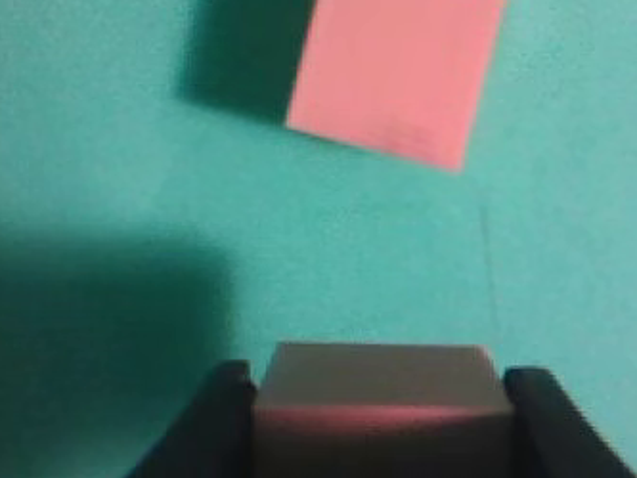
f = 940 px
Prompt: Could you check which is nearer to the camera, point (115,230) or point (486,413)?
Response: point (486,413)

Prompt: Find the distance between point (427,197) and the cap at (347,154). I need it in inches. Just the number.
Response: Not in this picture

Prompt: Between point (326,75) and the cube at (377,469), what's the distance? I need it in inches. Just the number.
Response: 2.7

